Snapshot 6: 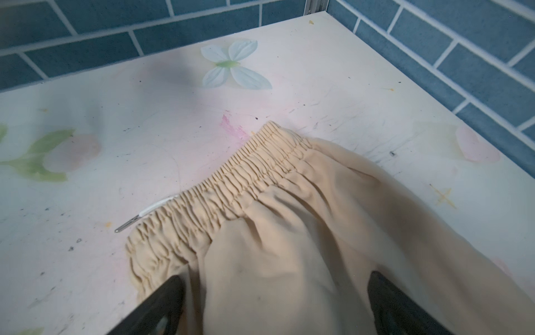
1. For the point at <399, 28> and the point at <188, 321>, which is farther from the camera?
the point at <399, 28>
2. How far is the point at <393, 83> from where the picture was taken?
approx. 275 mm
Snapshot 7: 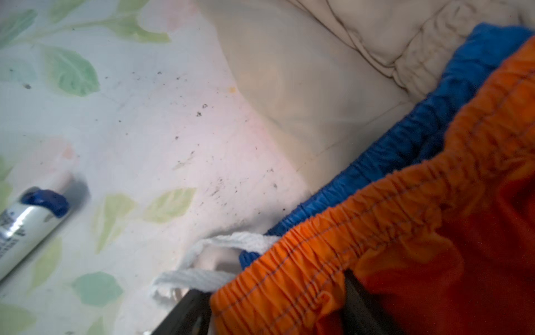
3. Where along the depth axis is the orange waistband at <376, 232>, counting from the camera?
approx. 82 mm
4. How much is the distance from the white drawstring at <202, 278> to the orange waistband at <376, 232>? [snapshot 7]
approx. 80 mm
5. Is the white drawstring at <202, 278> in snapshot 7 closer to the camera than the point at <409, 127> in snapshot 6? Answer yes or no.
yes
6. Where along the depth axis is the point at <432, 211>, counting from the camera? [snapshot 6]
approx. 183 mm
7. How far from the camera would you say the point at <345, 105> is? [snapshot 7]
approx. 123 mm
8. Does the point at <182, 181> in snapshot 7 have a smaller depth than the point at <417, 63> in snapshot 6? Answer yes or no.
yes
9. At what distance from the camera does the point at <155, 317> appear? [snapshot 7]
approx. 96 mm
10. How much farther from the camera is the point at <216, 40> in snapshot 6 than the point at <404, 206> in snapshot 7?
207 mm
